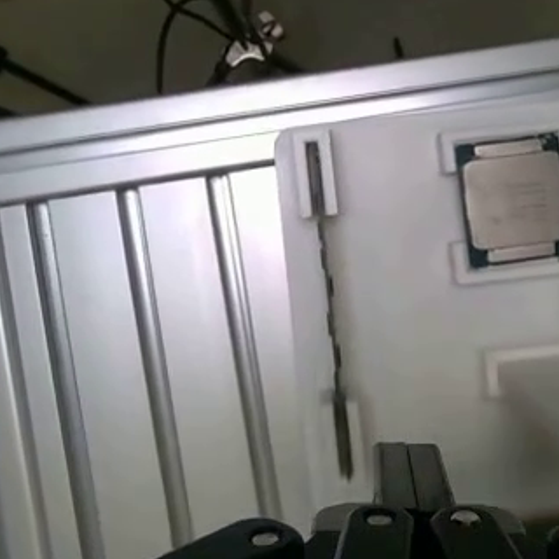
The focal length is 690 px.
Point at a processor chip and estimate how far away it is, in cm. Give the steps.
Location: (510, 180)
Edges: (506, 140), (522, 261)
Span in pixels = sqrt((522 - 506)^2 + (261 - 140)^2) = 122 px
Real span ≈ 5.1 cm
Distance = focal length * real span / span in pixels = 690 * 5.1 / 122 = 28.8 cm
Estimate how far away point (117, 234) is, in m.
0.30
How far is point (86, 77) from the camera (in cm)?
112.9
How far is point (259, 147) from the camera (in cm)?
30.3
